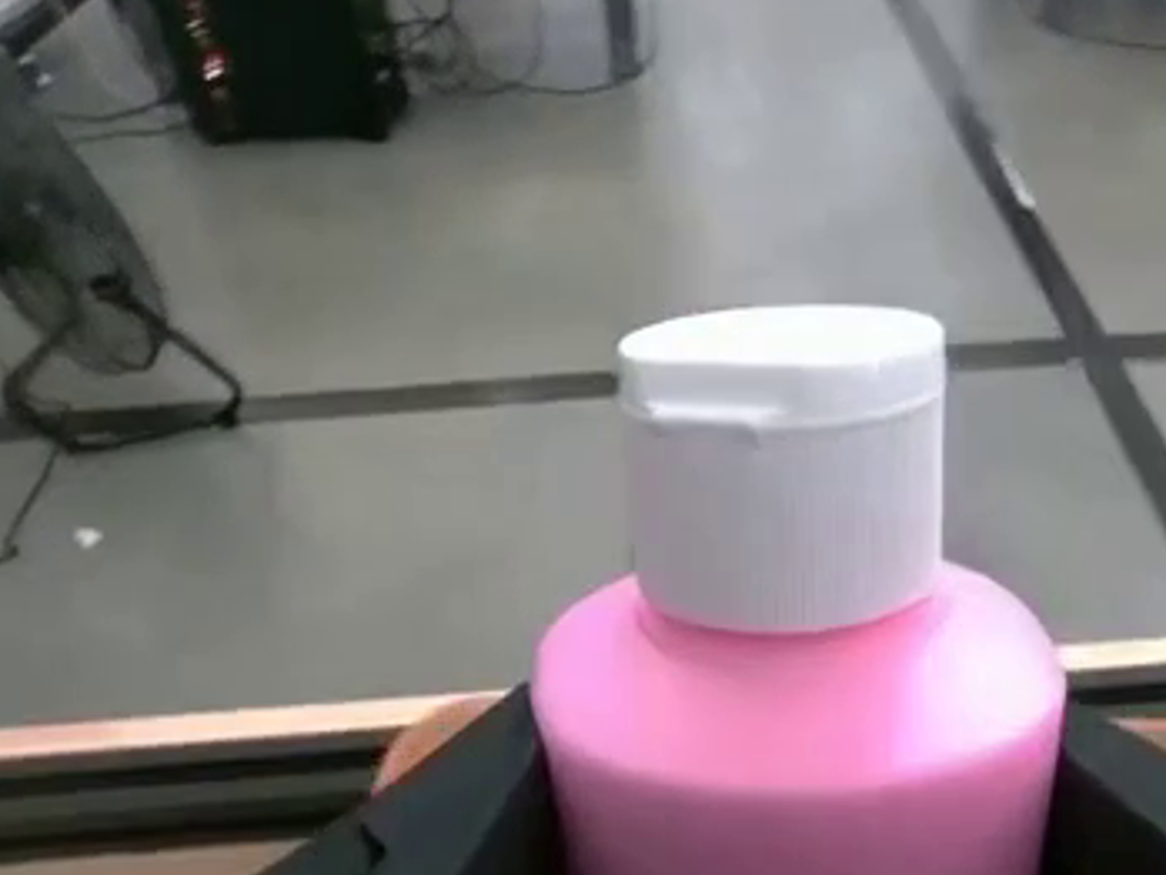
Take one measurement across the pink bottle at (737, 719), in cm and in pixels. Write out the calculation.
Actual span ≈ 4.3 cm
Endpoints: (536, 719), (1060, 719)
Span in the image = 1060 - 536 = 524 px
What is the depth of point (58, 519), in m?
1.63
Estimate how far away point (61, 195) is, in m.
1.50
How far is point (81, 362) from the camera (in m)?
1.74
